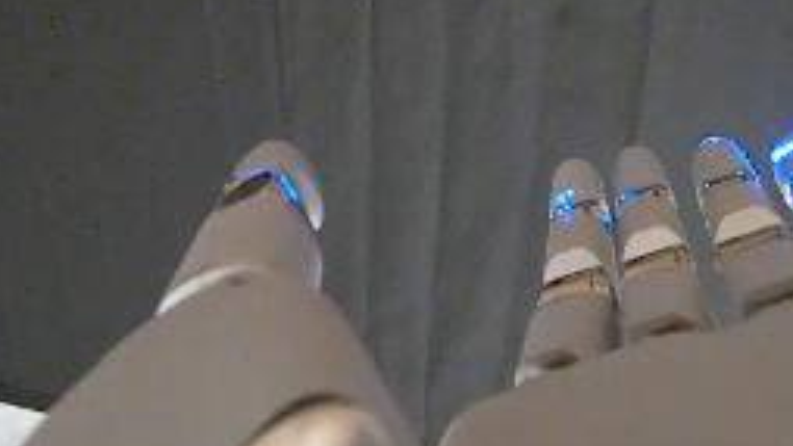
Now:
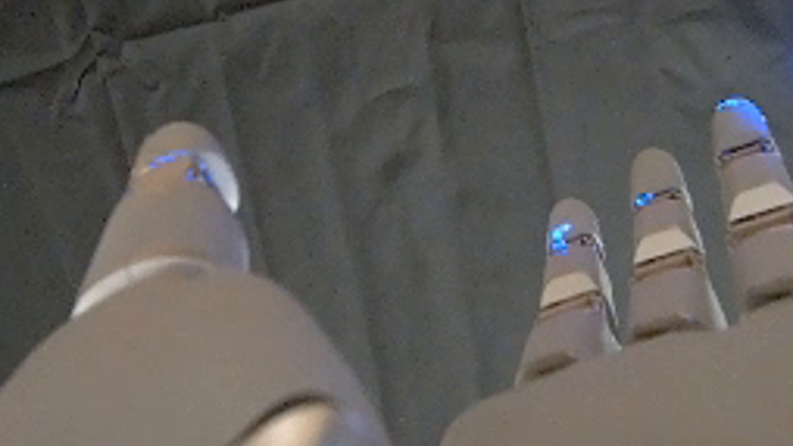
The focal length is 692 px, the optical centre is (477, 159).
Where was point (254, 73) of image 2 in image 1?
out of view
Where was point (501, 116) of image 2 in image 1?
out of view
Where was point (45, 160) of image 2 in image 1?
out of view
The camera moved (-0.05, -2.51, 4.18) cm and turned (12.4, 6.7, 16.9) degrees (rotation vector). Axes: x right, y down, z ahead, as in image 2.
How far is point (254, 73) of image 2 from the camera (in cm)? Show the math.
Same point in image 1: out of view, so can't triangulate
Estimated depth ≈ 65.0 cm
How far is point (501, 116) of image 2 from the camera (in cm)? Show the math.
Same point in image 1: out of view, so can't triangulate
Estimated depth ≈ 64.2 cm
